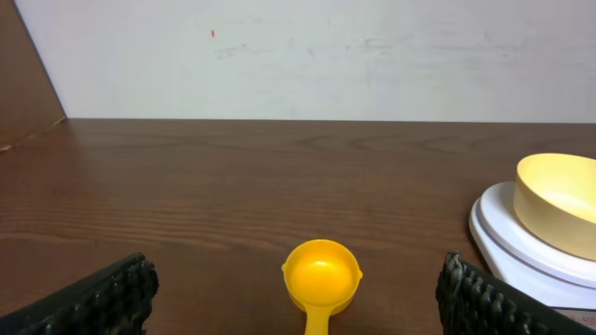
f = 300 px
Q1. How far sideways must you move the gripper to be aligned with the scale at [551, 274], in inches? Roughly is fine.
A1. Best guess: 9 inches to the right.

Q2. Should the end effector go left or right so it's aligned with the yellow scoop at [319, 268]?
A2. Right for the yellow scoop at [319, 268].

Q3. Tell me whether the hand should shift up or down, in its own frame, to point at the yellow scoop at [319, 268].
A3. Move down.

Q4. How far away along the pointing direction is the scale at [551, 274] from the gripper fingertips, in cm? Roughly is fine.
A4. 12 centimetres more.

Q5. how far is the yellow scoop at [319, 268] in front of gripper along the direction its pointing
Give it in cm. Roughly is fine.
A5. 15 centimetres ahead.

